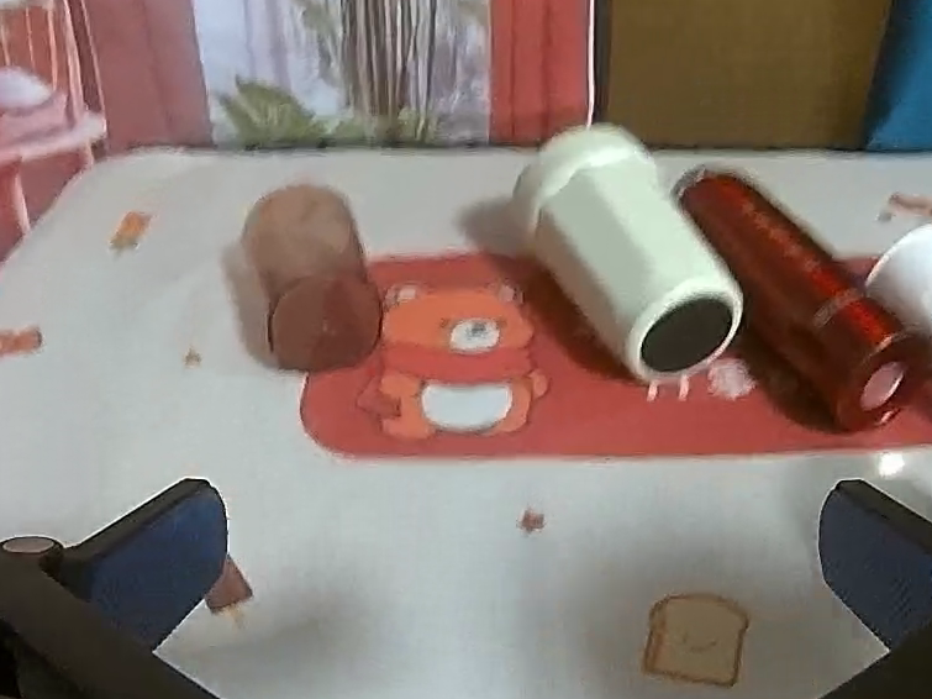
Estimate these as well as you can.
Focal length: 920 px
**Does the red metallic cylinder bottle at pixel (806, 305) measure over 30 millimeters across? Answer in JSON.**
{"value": true}

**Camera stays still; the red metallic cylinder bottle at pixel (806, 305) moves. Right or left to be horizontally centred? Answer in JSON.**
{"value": "left"}

